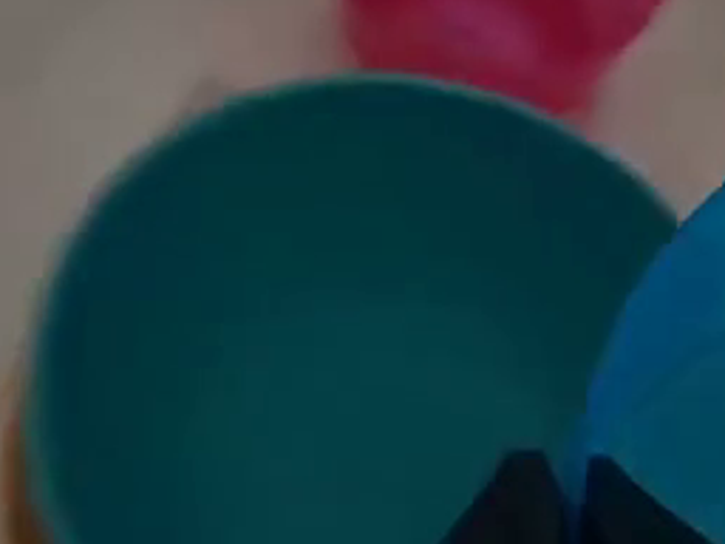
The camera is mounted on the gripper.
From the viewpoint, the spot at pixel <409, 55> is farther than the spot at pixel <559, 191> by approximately eleven centimetres.
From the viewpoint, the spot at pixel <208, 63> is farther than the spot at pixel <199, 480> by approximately twelve centimetres.
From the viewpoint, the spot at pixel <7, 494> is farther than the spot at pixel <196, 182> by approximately five centimetres.
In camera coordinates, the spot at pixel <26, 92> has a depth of thirty-two centimetres.
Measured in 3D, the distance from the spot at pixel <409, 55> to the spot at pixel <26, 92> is thirteen centimetres.
